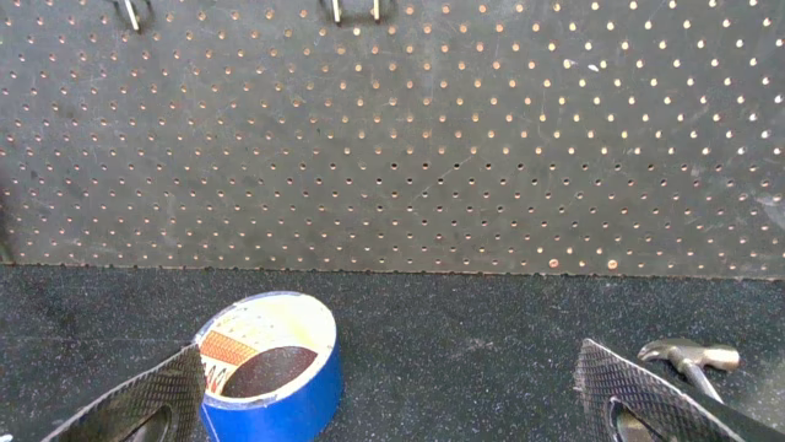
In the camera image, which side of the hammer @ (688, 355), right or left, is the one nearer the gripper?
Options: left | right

left

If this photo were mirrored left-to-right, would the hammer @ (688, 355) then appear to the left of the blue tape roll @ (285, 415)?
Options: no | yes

yes

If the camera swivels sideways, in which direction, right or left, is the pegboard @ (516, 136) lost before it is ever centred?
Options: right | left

left

